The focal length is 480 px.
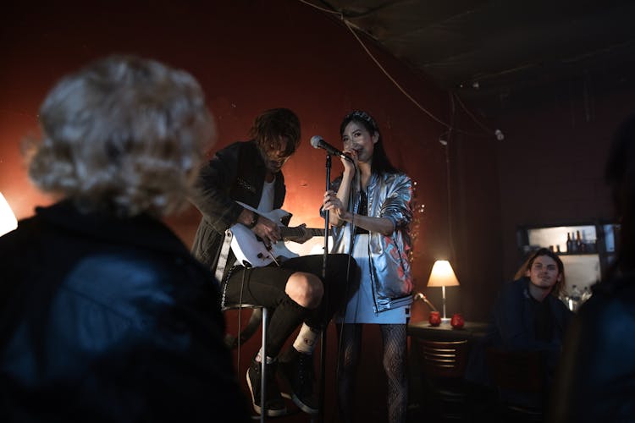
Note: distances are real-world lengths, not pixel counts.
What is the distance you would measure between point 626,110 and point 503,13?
3.18m

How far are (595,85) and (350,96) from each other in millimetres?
3852

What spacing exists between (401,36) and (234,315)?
10.3ft

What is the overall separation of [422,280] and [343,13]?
2.62 m

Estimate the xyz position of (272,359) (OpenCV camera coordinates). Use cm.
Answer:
(-19, 63, 203)

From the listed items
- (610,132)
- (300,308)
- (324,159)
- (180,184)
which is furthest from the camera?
(610,132)

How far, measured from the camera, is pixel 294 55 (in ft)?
11.4

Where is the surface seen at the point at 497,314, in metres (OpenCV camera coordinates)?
(1.20, 0.69, 3.21)

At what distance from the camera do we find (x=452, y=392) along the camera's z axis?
3.80m

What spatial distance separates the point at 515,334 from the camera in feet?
10.0

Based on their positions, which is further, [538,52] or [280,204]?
[538,52]

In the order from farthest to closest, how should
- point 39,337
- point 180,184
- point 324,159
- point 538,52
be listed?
point 538,52 > point 324,159 > point 180,184 > point 39,337

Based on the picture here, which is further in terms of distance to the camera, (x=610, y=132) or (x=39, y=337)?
(x=610, y=132)

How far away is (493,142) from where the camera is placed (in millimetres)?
7023

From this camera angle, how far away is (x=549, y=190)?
667 centimetres

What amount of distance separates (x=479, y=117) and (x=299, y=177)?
4.23 m

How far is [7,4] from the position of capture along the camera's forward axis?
2018 millimetres

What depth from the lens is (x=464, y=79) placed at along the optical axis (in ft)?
18.6

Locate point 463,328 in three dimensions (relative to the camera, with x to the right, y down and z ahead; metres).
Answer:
(1.21, 0.97, 3.98)

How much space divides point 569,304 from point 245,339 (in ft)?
14.3

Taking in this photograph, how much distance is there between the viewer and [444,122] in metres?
5.69

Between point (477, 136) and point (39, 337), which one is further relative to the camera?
point (477, 136)

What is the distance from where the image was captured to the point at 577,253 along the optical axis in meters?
6.34
